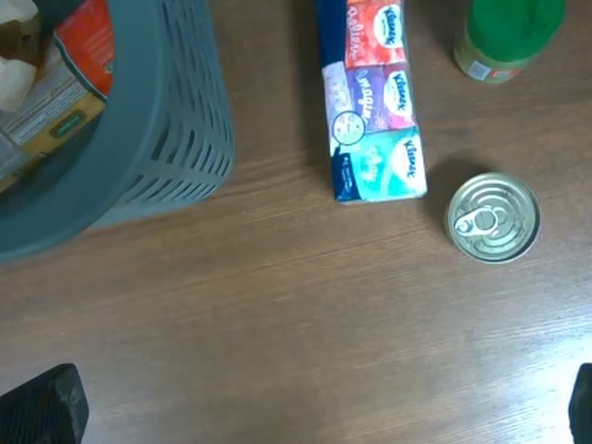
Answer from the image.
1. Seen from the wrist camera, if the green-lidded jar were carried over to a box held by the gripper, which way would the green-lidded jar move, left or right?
Left.
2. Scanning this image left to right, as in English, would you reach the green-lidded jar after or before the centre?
After.
